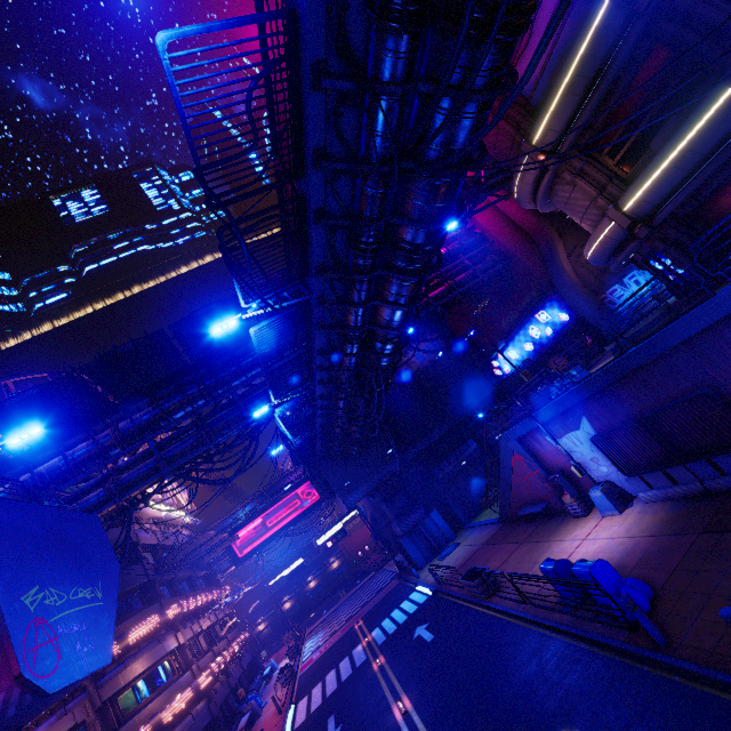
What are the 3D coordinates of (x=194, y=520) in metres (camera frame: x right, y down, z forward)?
(-19.39, 17.57, 41.50)

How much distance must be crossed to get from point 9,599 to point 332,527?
88.4 feet

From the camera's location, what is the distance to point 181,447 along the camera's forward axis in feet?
67.2

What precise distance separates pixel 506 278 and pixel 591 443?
18.7 m

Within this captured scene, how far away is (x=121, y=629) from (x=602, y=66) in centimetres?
3680

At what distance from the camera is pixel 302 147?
7.75m

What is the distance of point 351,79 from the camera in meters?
6.40

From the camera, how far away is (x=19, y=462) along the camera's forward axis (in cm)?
1889

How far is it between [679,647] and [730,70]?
49.1 feet

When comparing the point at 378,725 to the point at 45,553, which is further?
the point at 378,725

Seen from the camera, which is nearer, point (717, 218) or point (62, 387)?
point (717, 218)

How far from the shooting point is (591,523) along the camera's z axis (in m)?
15.1

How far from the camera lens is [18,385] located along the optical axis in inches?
1170

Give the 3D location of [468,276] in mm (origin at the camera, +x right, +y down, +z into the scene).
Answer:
(8073, -6914, 28547)

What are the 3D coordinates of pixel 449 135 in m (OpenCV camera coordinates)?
(1.72, -4.71, 7.48)

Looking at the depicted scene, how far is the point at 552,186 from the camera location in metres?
17.2

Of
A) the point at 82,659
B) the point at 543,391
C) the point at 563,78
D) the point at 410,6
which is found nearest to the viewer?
the point at 410,6

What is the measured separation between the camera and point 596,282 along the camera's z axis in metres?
26.1

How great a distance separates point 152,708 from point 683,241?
1386 inches

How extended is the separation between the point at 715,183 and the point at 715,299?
22.4 ft

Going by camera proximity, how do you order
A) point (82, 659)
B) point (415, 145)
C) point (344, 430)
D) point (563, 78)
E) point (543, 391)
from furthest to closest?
point (344, 430) → point (543, 391) → point (563, 78) → point (82, 659) → point (415, 145)

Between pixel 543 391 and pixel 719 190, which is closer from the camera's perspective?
pixel 719 190

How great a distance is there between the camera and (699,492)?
11445 mm
